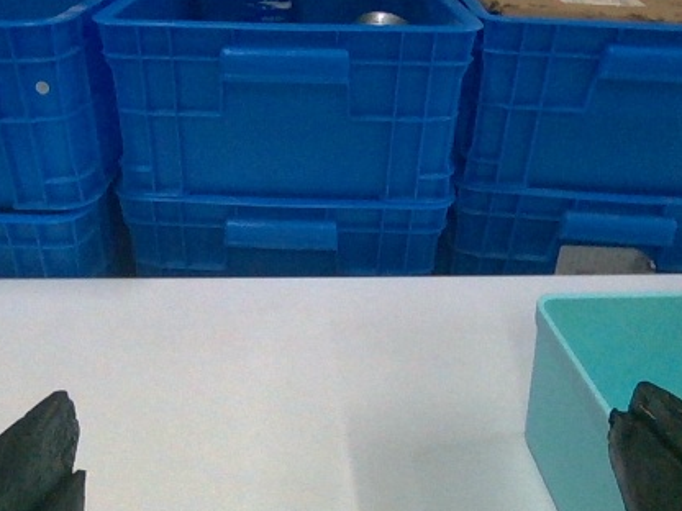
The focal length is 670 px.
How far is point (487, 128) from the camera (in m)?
0.614
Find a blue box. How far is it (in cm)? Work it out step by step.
Pixel: (318, 107)
Opposite edges: (115, 78), (461, 78)
Apparent size = 461 - 115 = 346 px
True size: about 28.8 cm
Depth = focal length * true size / apparent size = 670 * 28.8 / 346 = 55.8 cm
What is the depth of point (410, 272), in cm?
64.6
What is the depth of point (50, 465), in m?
0.088
